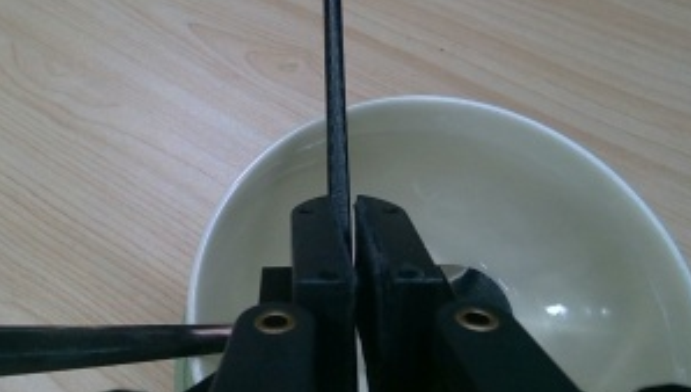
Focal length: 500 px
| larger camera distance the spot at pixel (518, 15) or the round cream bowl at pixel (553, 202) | spot at pixel (518, 15) |
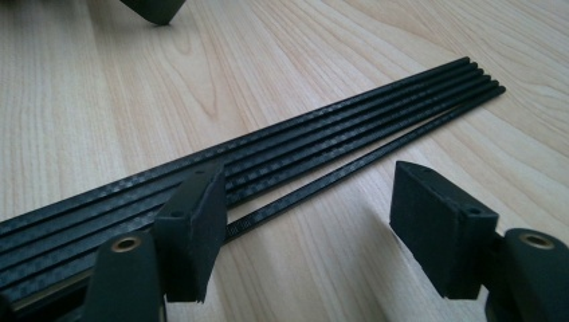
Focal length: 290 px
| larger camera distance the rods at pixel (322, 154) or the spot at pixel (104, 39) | spot at pixel (104, 39) |
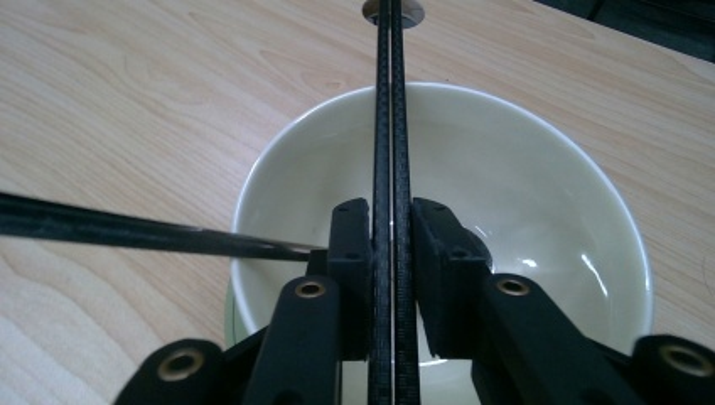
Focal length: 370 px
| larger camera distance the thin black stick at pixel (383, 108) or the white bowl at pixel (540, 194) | white bowl |
